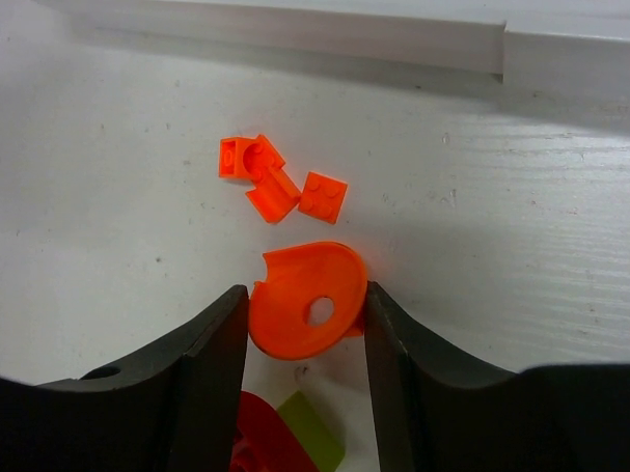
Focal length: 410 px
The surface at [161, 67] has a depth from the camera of 0.187 metres.
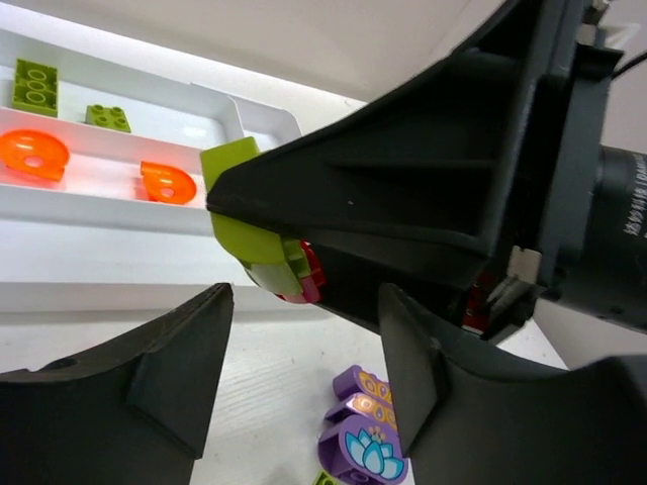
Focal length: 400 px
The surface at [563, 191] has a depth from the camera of 0.106 metres.
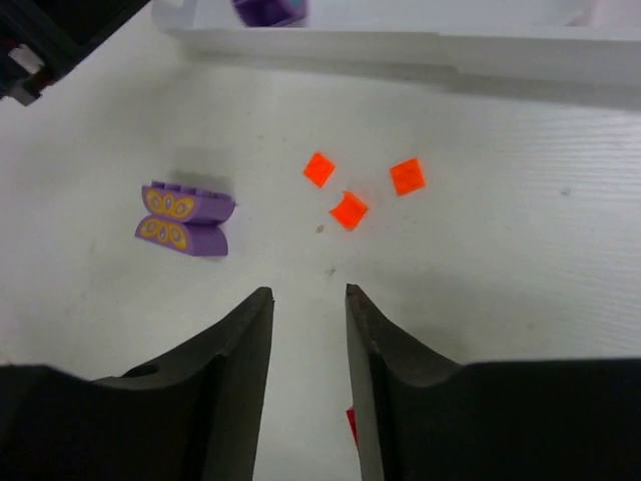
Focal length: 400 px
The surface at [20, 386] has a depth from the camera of 0.033 metres.
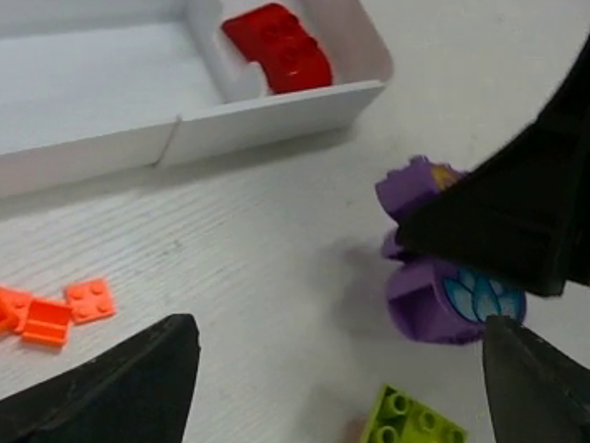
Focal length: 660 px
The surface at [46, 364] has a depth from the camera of 0.264 metres.
